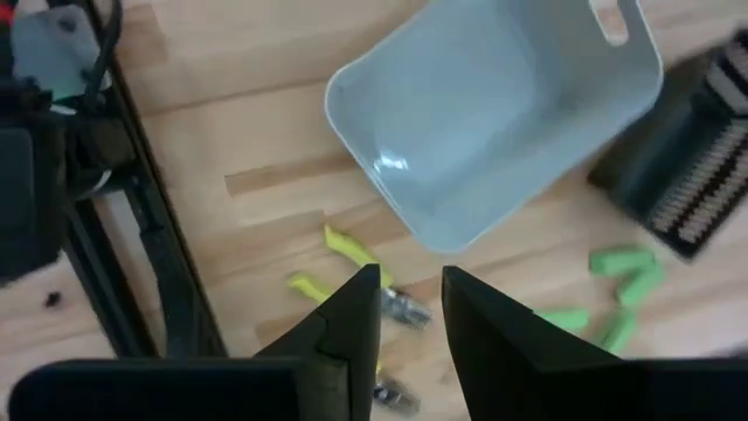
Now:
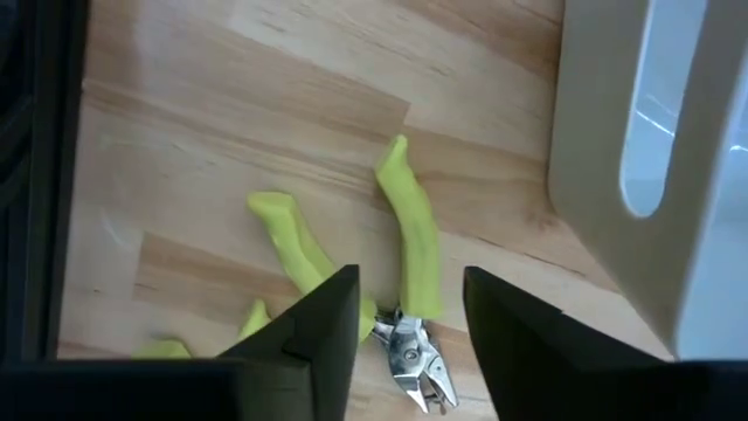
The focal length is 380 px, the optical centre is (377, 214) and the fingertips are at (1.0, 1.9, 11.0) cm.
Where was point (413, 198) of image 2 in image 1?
[346, 243]
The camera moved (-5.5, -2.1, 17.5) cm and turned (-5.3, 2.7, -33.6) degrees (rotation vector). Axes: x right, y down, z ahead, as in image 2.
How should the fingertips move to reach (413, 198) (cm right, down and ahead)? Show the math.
Same point in image 1: (346, 243)
Lens distortion: small
With the camera's turn undone = (346, 243) rotated by (5.3, -2.7, 33.6) degrees = (328, 183)
Parallax in x = 328 − 413 = -85 px
Pixels from centre = 328 − 377 = -49 px
Depth = (focal length × move right − pixels from centre × move ahead) ÷ parallax = (380 × (-5.5) − (-49) × 17.5) ÷ (-85) = (-2090 − (-857.5)) ÷ (-85) = -1232.5 ÷ (-85) = 14.5 cm
Right of the camera = (x − centre x) × depth ÷ focal length = (413 − 377) × 14.5 ÷ 380 = 1.4 cm
Down from the camera = (y − centre y) × depth ÷ focal length = (198 − 214) × 14.5 ÷ 380 = -0.6 cm
From the fingertips = (right, down, depth) − fingertips = (1.4, -0.6, 14.5) − (1.0, 1.9, 11.0) = (0.4, -2.5, 3.5) cm
Is that point where the fingertips would close? no
